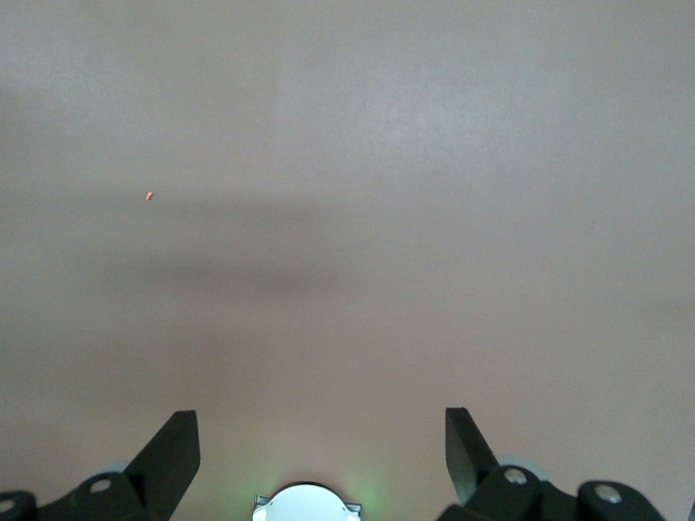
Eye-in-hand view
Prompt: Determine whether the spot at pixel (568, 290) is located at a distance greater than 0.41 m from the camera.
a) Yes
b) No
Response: a

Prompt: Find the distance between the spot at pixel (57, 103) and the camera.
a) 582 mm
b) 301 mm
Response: a

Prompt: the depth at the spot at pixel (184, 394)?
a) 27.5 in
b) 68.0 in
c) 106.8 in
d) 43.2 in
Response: a

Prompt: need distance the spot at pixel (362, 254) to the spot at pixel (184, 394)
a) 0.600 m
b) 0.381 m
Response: b

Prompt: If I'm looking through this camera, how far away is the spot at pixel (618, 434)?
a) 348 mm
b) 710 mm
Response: b

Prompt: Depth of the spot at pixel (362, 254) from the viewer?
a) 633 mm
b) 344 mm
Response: a

